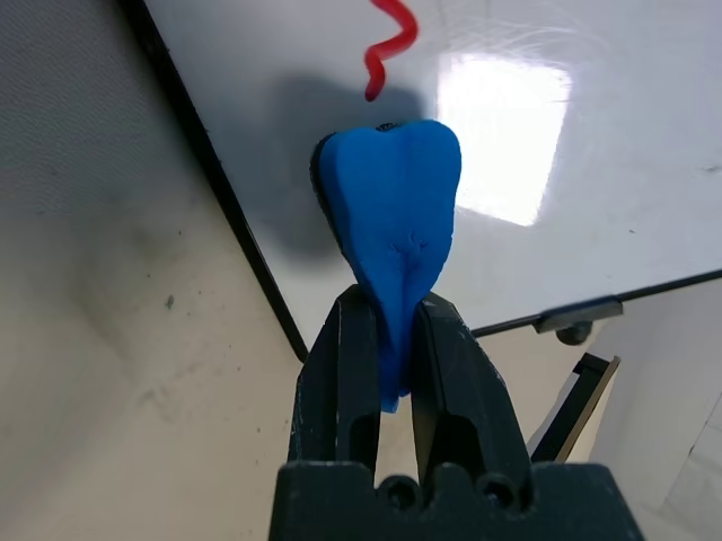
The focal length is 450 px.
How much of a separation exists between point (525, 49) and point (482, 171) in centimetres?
3.4

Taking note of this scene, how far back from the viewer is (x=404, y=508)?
64 mm

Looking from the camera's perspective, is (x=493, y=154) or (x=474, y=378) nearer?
(x=474, y=378)

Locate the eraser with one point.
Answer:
(393,214)

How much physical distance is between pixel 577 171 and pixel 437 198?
6.2 centimetres

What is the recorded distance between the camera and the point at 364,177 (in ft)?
0.322

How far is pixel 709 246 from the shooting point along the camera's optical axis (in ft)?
0.534

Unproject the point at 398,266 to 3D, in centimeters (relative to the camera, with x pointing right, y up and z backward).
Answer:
(1.0, 0.1, -10.5)

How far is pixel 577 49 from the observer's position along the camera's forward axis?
0.113m

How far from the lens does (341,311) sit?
0.337 ft

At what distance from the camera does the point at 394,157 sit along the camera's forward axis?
0.319ft

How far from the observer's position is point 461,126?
4.82 inches

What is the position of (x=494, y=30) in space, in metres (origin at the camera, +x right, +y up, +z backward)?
(0.034, 0.059, -0.108)

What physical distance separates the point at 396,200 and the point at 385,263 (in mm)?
15

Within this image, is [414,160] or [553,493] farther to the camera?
[414,160]

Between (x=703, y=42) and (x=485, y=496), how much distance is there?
0.130m

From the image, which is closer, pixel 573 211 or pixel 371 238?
pixel 371 238

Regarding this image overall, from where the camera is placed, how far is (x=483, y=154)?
0.421 ft
